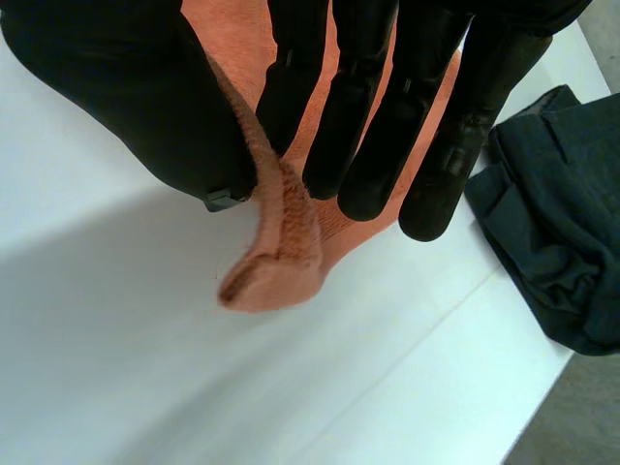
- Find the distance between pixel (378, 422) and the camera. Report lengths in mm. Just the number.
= 256
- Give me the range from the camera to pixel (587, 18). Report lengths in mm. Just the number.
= 580
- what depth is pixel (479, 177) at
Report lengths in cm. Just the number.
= 33.9
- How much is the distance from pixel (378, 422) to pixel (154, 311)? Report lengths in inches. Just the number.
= 6.5
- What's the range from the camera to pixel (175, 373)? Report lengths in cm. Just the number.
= 20.3
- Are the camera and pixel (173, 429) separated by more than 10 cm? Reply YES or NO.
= YES
